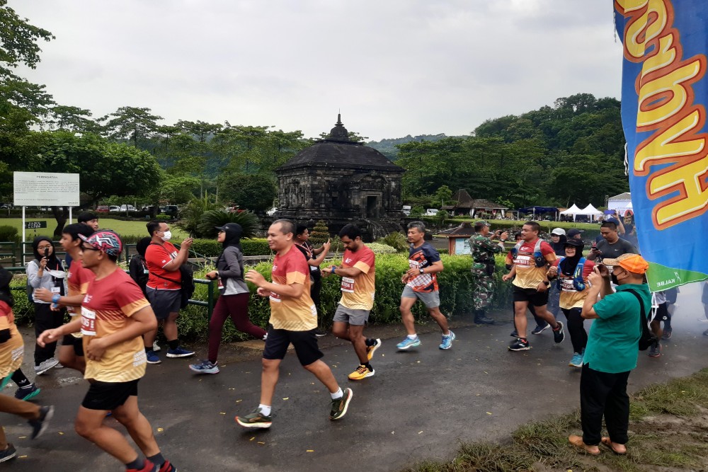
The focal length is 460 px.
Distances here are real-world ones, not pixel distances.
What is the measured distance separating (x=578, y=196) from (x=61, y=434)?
6214 cm

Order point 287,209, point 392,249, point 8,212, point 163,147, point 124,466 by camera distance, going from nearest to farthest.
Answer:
point 124,466
point 392,249
point 287,209
point 8,212
point 163,147

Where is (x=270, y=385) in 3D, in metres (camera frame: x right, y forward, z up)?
(-0.72, 3.96, -1.28)

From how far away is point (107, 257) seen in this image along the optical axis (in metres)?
2.98

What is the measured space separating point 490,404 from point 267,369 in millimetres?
2269

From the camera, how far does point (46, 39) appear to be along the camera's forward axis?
60.8 feet

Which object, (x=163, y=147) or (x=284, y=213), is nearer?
(x=284, y=213)

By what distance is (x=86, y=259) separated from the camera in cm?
294

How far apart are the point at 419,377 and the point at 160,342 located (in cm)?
355

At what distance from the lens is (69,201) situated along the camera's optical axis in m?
15.8

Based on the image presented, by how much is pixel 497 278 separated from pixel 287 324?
245 inches

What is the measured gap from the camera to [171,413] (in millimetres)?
4262

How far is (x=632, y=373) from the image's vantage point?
566cm

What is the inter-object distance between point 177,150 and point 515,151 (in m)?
40.6

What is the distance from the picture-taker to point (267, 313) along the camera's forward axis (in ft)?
22.1

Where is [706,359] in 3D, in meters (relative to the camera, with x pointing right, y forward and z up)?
(4.83, 6.36, -1.69)

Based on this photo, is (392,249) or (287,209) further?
(287,209)

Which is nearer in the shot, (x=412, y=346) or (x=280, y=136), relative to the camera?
(x=412, y=346)

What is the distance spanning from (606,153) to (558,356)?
7080 centimetres

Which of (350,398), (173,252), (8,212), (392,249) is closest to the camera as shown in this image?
(350,398)

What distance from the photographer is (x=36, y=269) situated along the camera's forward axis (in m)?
4.91

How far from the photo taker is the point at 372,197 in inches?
1296

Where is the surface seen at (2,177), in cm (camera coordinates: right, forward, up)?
(-1266, 1670, 209)
